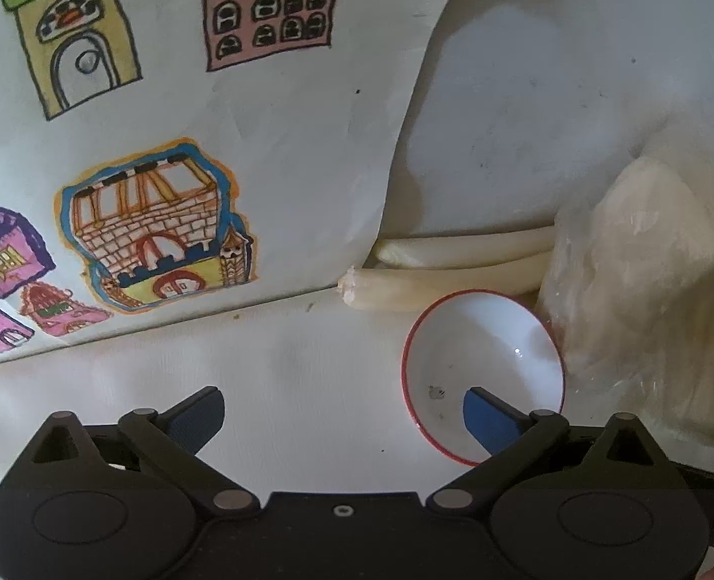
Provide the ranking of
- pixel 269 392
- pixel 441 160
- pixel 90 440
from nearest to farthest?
pixel 90 440 → pixel 441 160 → pixel 269 392

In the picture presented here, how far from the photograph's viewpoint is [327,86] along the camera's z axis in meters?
0.11

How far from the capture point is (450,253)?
0.695 ft

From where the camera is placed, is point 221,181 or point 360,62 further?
point 221,181

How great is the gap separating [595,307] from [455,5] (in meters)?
0.14

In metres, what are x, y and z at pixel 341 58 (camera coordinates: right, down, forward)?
(-0.004, -0.070, 0.098)

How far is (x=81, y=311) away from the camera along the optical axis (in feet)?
0.53

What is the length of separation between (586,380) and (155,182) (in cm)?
22.8

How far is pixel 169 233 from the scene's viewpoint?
0.14 meters

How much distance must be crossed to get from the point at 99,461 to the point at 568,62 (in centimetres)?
19.9

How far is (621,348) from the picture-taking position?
154mm

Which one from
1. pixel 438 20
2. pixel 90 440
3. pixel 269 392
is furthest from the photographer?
pixel 269 392

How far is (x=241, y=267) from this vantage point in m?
0.18

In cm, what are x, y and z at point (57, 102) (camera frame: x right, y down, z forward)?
(-8.4, -5.5, 7.1)

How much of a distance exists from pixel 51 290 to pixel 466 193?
215 mm

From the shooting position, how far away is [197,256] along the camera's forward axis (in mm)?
159

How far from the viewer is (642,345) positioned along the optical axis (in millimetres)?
151

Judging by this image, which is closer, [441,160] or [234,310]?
[441,160]

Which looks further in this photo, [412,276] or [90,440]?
[412,276]

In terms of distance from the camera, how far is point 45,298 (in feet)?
0.46

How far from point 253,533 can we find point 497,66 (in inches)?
6.02

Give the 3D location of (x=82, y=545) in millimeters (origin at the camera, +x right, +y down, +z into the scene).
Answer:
(-42, 39, 36)

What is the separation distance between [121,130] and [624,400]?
0.32 m
